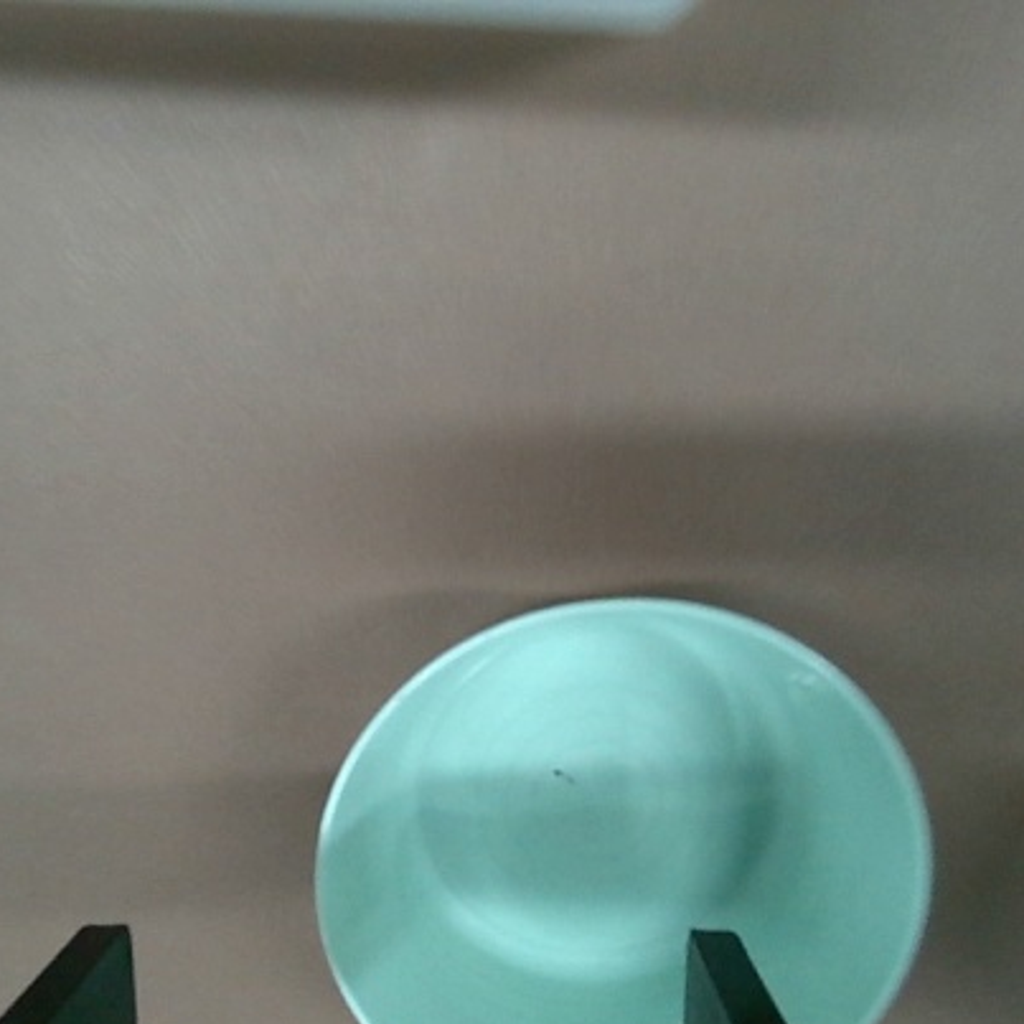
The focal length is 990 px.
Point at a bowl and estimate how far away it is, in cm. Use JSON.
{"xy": [611, 776], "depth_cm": 23.6}
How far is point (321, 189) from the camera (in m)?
0.199
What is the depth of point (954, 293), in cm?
20.5
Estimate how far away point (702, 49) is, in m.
0.193
